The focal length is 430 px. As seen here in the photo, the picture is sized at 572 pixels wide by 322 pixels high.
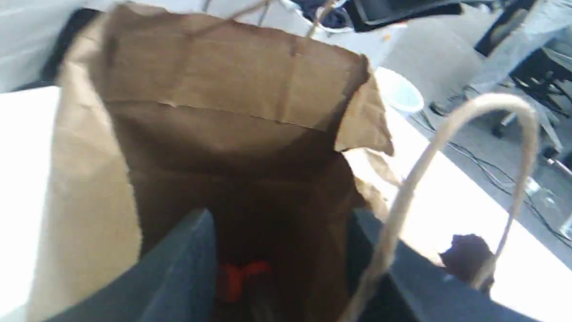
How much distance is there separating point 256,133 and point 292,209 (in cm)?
9.8

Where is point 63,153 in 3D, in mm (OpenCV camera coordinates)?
(-99, -3, 193)

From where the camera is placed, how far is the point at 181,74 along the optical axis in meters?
0.27

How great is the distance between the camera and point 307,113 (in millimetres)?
324

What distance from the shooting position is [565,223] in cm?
242.1

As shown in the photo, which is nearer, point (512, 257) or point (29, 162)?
point (29, 162)

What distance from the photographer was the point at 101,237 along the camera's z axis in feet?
0.57

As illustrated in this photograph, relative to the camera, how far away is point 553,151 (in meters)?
2.98

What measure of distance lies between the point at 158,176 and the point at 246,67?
0.11 metres

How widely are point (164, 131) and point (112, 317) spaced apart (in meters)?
0.25

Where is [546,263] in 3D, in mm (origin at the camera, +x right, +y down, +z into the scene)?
(406, 158, 703)

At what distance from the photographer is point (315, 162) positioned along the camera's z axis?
354 mm

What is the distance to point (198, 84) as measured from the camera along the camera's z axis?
11.10 inches

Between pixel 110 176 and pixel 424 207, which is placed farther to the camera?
pixel 424 207

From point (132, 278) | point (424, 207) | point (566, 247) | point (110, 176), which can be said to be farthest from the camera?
point (566, 247)

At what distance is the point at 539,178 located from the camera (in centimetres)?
267.6

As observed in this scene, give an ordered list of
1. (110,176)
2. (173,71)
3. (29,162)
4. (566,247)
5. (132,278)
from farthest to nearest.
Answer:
(566,247) → (29,162) → (173,71) → (110,176) → (132,278)

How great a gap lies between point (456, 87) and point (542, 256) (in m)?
2.52

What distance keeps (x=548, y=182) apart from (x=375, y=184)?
2.83m

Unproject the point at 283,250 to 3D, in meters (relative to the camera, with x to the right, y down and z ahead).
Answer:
(-0.003, 0.085, 0.418)

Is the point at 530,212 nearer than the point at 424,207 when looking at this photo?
No

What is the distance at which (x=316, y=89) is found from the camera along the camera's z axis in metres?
0.31

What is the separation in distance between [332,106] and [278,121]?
4.1 cm
